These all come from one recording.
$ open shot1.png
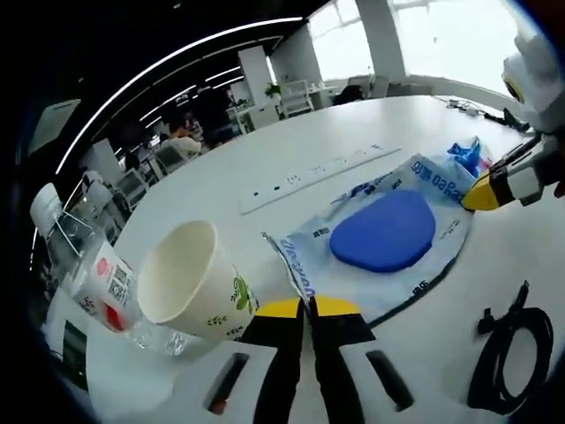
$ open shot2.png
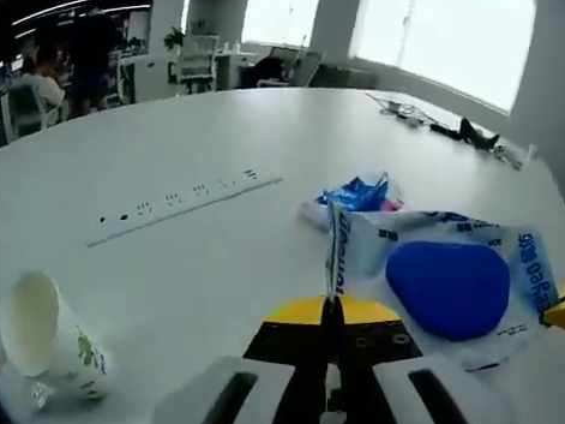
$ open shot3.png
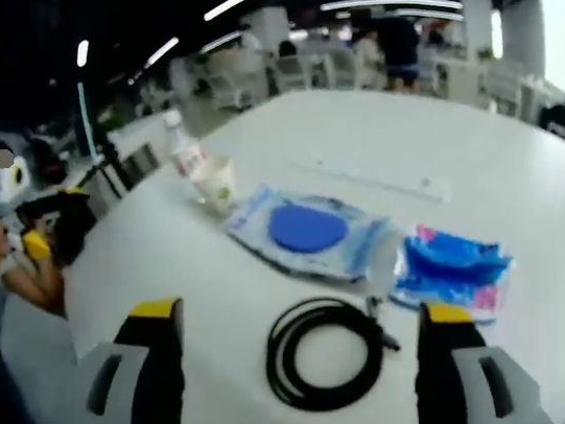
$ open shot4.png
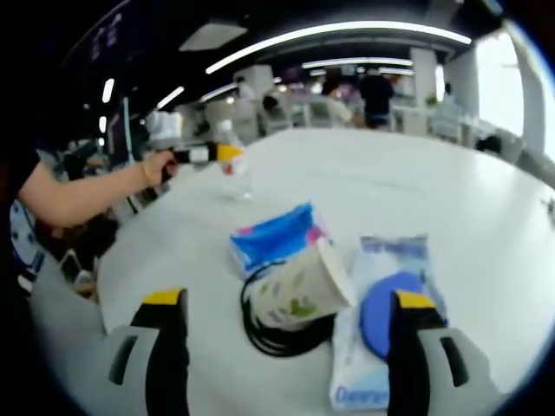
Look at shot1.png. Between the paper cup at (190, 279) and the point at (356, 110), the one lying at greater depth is the point at (356, 110).
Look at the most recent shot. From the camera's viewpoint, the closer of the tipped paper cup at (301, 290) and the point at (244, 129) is the tipped paper cup at (301, 290).
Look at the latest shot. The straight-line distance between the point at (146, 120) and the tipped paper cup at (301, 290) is 344 millimetres.
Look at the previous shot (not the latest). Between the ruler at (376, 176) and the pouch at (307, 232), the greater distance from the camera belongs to the ruler.
